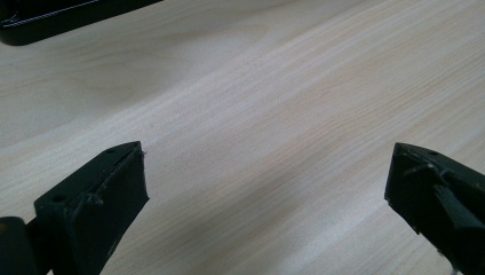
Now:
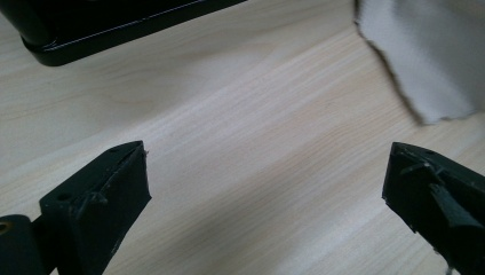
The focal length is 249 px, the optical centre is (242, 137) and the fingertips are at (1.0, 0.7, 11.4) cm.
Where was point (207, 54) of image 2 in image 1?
[193, 35]
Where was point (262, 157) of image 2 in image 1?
[252, 150]
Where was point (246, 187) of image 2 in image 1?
[234, 183]
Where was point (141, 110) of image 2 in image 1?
[118, 97]
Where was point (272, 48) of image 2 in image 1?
[265, 30]
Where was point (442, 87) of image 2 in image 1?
[445, 77]
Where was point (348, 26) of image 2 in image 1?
[348, 8]
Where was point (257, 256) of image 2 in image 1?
[245, 257]
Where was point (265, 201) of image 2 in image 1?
[254, 198]
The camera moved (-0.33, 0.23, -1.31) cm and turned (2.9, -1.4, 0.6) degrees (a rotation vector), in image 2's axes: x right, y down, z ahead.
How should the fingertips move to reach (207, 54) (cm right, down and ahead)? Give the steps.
In image 1: (193, 35)
Lens distortion: small
Without the rotation = (193, 35) rotated by (-2.9, 1.4, -0.6) degrees = (199, 50)
Disparity in x = 199 - 207 = -8 px, too small to triangulate
Depth by eye ~ 17.4 cm
Right of the camera = (x - centre x) * depth / focal length = (207 - 242) * 17.4 / 249 = -2.4 cm
Down from the camera = (y - centre y) * depth / focal length = (54 - 137) * 17.4 / 249 = -5.8 cm
Offset = (right, down, depth) - fingertips = (-2.4, -5.8, 17.4) - (1.0, 0.7, 11.4) = (-3.4, -6.5, 6.0) cm
Would the fingertips close on that exact spot? no
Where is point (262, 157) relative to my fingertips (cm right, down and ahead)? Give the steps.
In image 1: (252, 150)
Lens distortion: small
Without the rotation = (252, 150) rotated by (-2.9, 1.4, -0.6) degrees = (258, 163)
Disparity in y = 163 - 157 = 6 px, too small to triangulate
Depth by eye ~ 15.3 cm
Right of the camera = (x - centre x) * depth / focal length = (262 - 242) * 15.3 / 249 = 1.2 cm
Down from the camera = (y - centre y) * depth / focal length = (157 - 137) * 15.3 / 249 = 1.2 cm
Offset = (right, down, depth) - fingertips = (1.2, 1.2, 15.3) - (1.0, 0.7, 11.4) = (0.2, 0.5, 3.9) cm
Would the fingertips close on that exact spot? no
